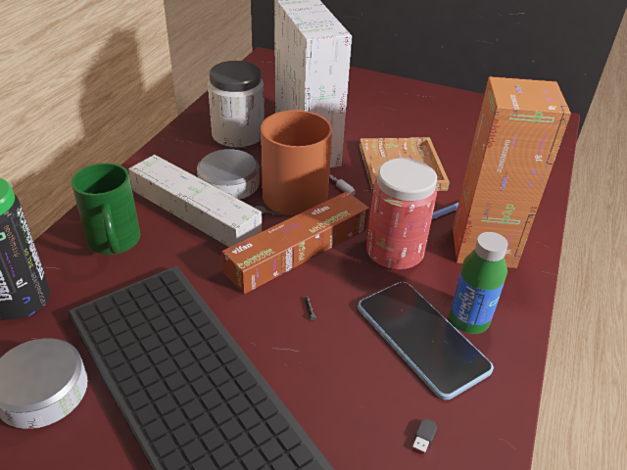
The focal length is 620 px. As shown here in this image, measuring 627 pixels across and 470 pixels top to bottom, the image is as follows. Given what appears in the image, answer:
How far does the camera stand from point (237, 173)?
0.83 metres

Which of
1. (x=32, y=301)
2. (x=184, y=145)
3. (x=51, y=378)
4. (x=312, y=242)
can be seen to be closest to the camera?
(x=51, y=378)

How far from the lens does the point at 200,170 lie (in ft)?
2.74

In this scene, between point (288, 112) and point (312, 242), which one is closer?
point (312, 242)

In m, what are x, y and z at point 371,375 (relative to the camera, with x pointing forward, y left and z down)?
(0.631, -0.060, 0.144)

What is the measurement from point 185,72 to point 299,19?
1.94 meters

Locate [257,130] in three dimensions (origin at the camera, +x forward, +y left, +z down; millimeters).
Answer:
(933, 85, -158)

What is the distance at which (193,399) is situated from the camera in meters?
0.58

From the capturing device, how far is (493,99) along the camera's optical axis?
0.64m

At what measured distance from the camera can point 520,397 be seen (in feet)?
2.03

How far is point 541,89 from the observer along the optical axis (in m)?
0.66

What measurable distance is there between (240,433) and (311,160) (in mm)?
351

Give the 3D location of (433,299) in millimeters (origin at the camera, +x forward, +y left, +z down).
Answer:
(716, -140, 75)

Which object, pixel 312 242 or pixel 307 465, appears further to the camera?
pixel 312 242

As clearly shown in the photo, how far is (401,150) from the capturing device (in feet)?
3.11

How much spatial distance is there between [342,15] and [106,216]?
0.64m

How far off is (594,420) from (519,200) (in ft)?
3.10

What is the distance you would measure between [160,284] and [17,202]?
0.17 m

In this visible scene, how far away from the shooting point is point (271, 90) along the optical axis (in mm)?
1086

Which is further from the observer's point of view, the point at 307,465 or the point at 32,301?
the point at 32,301

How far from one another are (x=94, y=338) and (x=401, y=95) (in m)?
0.69

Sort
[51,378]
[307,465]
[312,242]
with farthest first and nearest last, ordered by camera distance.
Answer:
1. [312,242]
2. [51,378]
3. [307,465]

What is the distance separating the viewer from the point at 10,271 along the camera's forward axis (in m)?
0.62
